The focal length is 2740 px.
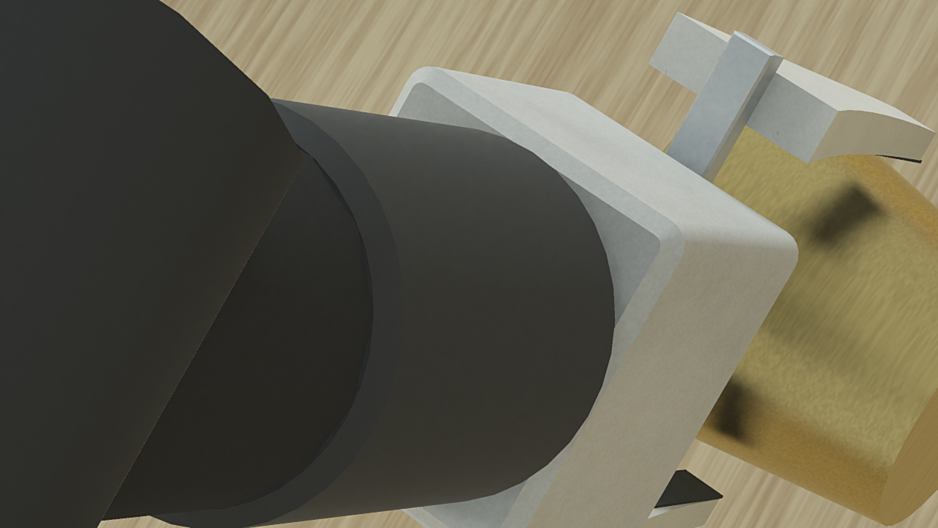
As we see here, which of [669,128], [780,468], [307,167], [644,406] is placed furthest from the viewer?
[669,128]

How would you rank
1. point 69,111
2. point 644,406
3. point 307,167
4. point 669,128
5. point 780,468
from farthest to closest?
point 669,128, point 780,468, point 644,406, point 307,167, point 69,111

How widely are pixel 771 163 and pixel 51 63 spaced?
0.316m

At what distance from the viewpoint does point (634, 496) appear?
480mm

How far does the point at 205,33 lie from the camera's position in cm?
90.5

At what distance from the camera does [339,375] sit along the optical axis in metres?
0.363

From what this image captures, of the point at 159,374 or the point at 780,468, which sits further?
the point at 780,468

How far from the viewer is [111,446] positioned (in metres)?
0.304

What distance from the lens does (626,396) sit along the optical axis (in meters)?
0.448

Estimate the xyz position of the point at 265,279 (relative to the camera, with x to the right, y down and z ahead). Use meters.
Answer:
(-0.025, 0.002, 0.343)

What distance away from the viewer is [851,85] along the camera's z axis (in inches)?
35.45

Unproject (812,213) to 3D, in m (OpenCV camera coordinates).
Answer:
(0.073, -0.011, 0.583)

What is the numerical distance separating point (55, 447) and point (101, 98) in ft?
0.124

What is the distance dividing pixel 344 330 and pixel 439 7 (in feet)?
1.824

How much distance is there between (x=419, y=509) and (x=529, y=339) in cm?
5.7

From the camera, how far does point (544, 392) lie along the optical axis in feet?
1.358

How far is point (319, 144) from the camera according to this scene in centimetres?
37.3

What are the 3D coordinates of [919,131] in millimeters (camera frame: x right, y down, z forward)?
(94, -28, 575)

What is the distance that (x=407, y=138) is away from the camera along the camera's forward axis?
39.8cm

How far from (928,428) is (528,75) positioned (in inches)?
13.46

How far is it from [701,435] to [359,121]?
231 millimetres

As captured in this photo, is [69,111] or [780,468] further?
[780,468]
